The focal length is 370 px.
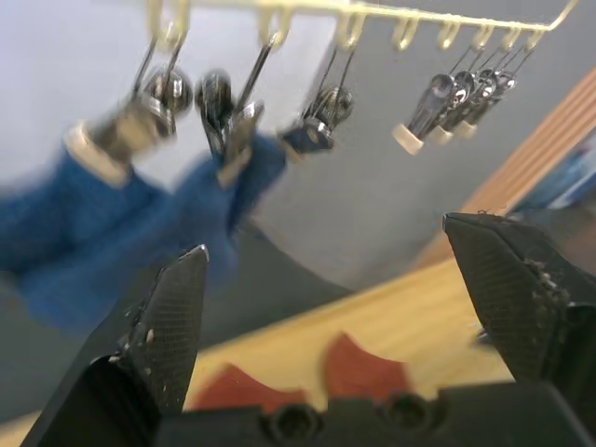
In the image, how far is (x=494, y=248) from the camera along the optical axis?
0.266 feet

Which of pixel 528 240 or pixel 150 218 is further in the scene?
pixel 150 218

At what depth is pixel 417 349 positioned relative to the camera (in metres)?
0.411

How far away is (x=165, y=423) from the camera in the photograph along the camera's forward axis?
0.056 m

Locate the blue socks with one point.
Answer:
(55,234)

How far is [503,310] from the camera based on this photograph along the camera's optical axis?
0.254 ft

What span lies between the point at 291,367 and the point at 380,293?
0.166 meters

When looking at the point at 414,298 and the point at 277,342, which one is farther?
the point at 414,298

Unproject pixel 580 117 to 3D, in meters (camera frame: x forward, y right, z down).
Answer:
(0.414, 0.327, -0.120)

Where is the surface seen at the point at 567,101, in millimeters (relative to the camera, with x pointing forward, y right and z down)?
(436, 328, -146)

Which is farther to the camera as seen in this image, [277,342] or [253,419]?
[277,342]

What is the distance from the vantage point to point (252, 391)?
0.284 metres

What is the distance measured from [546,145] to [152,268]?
508 millimetres

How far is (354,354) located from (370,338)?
0.117ft

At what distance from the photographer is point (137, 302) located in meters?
0.071

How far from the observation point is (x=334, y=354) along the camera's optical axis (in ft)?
1.154

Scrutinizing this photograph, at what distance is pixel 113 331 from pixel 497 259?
0.079 m

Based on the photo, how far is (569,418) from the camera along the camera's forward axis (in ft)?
0.157
